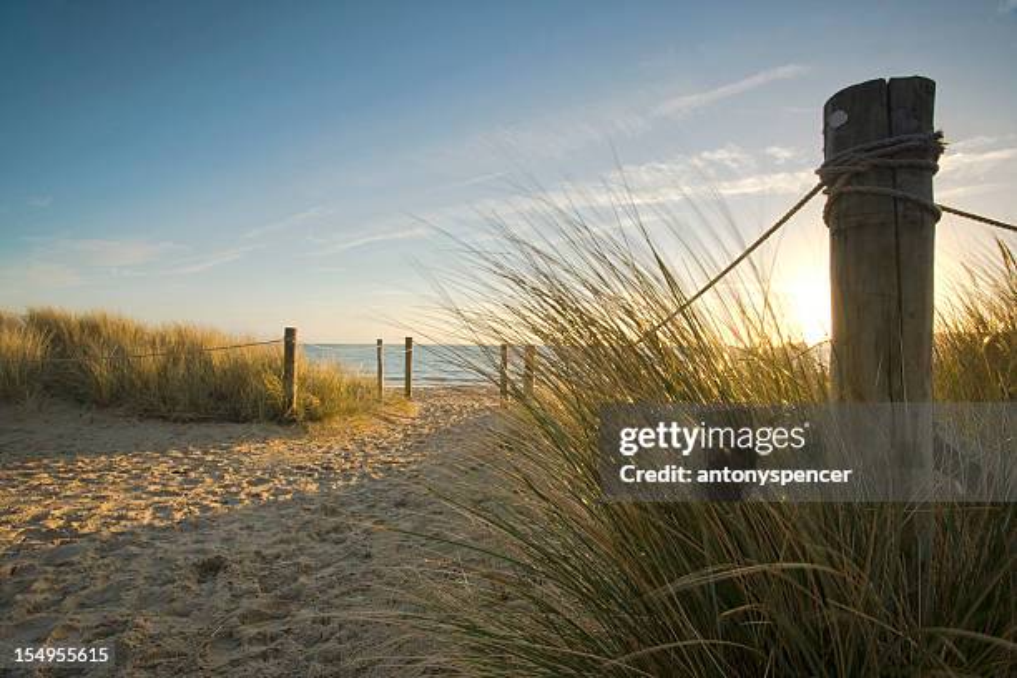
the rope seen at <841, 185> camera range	4.5ft.
